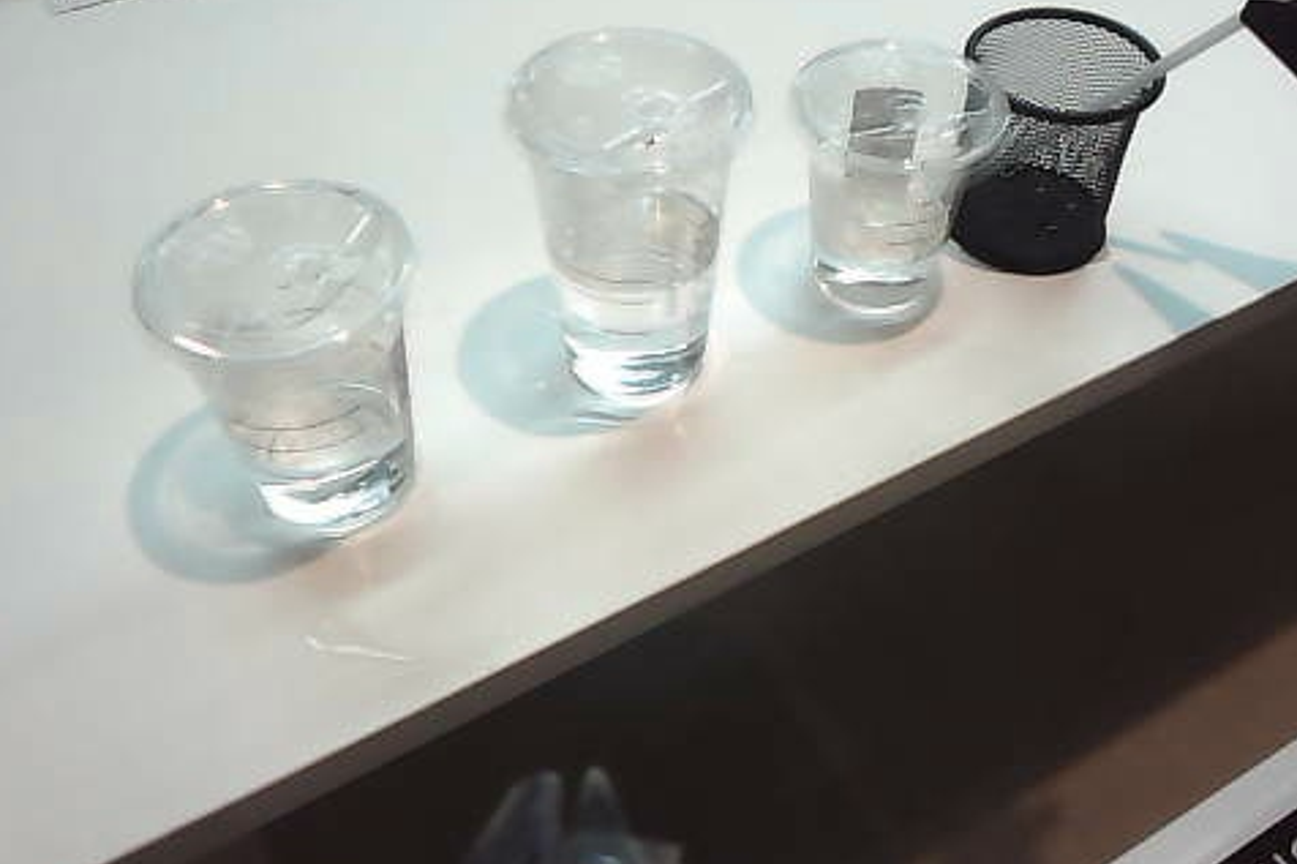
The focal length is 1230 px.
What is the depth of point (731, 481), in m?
0.53
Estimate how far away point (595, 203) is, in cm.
46.6
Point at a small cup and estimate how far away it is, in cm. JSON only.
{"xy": [268, 287], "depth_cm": 43.6}
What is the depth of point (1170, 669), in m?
1.27
